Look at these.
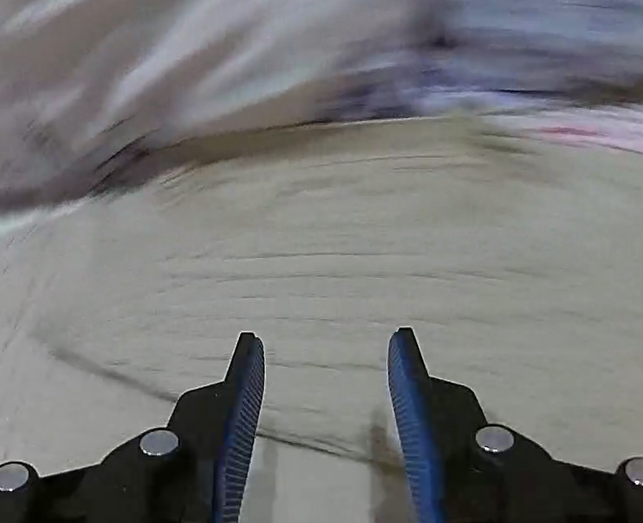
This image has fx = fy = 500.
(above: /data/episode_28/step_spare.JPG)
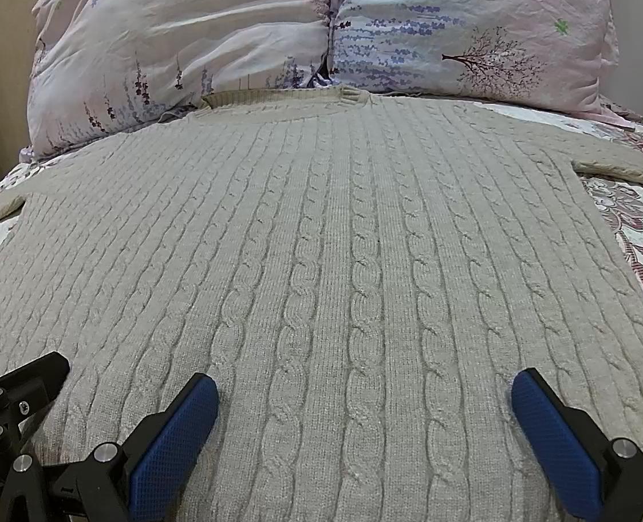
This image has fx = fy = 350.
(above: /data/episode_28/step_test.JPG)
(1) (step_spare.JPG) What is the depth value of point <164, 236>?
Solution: 23.8 cm
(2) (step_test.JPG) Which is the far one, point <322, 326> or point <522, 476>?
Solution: Point <322, 326>
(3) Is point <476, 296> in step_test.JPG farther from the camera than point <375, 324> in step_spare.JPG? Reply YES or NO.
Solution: NO
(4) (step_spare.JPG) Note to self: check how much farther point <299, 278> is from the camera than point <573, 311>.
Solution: 4.3 cm
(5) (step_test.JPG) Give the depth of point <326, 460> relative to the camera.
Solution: 8.2 cm
